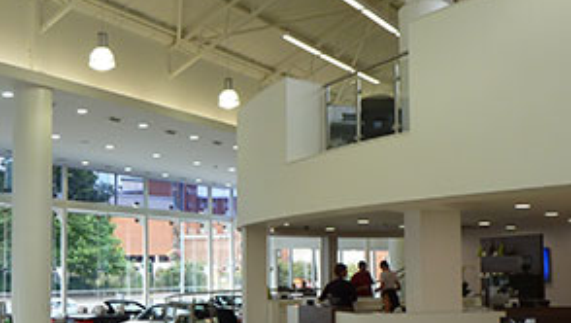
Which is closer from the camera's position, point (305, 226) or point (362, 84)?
point (362, 84)

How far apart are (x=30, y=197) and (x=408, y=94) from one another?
6534mm

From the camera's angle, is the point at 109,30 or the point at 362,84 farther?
the point at 109,30

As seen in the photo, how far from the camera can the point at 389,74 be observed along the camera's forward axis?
9.51 m

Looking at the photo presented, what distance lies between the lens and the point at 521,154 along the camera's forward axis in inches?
303

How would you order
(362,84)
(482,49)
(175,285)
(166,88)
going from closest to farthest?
(482,49) → (362,84) → (166,88) → (175,285)

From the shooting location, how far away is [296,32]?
733 inches

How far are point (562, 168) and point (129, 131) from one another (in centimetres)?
1121

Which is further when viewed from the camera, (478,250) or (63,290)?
(63,290)

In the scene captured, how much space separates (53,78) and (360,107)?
18.2 ft

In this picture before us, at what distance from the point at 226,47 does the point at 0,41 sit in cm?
644

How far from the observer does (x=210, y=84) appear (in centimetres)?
1755

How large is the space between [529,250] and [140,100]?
8199 millimetres

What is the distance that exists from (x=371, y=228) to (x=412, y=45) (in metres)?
8.01

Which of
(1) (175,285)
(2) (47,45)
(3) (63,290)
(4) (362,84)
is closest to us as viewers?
(4) (362,84)

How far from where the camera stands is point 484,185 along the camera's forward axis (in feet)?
26.2

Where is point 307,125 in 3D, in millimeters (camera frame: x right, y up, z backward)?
(301, 506, -11242)

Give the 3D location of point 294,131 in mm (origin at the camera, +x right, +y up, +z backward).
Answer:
(111, 427, -11310)

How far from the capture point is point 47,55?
13.0 m

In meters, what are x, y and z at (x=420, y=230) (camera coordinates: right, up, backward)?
(1.69, -0.88, -10.10)

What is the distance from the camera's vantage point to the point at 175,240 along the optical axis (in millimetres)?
26041

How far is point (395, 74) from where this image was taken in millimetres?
9402

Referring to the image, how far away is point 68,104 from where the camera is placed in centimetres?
1392
